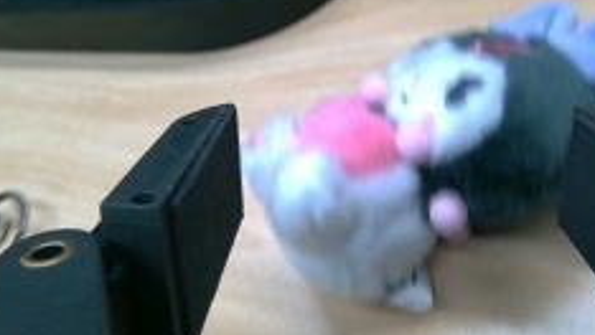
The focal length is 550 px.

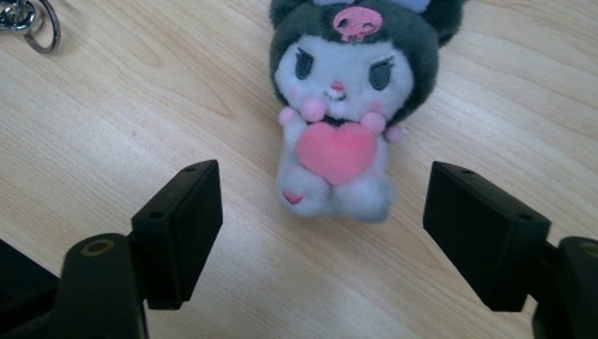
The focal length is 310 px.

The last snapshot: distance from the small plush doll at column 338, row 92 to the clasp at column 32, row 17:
17.1 centimeters.
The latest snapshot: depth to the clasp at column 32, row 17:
16.2 centimeters.
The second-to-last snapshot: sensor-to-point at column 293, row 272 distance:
18.3 centimeters.
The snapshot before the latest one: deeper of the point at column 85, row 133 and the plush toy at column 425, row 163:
The point at column 85, row 133.
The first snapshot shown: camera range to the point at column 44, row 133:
28.4 centimeters.
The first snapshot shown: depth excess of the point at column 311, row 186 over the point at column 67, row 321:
7.2 centimeters.
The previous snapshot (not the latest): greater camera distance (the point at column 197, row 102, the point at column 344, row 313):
The point at column 197, row 102.
